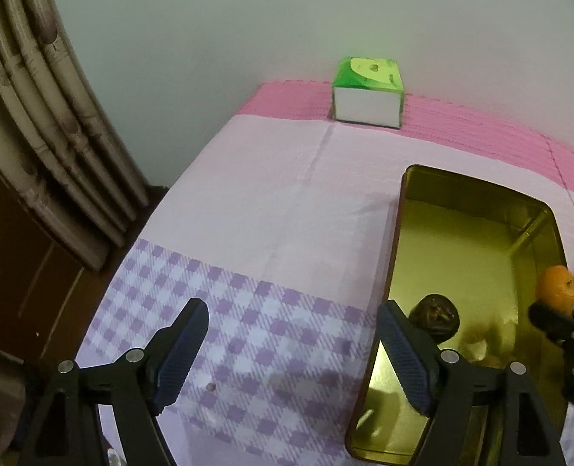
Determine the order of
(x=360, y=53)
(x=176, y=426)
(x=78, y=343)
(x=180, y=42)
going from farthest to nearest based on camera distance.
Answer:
(x=78, y=343) > (x=180, y=42) > (x=360, y=53) > (x=176, y=426)

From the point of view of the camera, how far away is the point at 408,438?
0.131 metres

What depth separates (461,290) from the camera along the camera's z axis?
18.8 centimetres

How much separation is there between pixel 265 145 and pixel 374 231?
18.5 cm

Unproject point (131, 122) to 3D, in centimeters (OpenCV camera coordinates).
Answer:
(-51.2, -36.3, 70.2)

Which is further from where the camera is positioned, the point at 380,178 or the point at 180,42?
the point at 180,42

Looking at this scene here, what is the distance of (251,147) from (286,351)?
255 millimetres

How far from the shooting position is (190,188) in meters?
0.302

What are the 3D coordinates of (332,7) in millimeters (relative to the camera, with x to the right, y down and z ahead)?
(71, -361, 303)

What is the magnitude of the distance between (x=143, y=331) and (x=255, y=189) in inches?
7.41

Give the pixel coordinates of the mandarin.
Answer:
[558, 293]

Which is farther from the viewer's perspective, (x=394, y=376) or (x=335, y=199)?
(x=335, y=199)

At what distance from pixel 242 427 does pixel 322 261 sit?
153 mm

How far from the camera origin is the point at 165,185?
0.961 metres

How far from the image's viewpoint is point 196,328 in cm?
9.7

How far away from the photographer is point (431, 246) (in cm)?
21.6

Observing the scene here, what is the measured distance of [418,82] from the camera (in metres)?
0.357

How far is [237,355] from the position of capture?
0.187m

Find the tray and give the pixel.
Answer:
(478, 190)
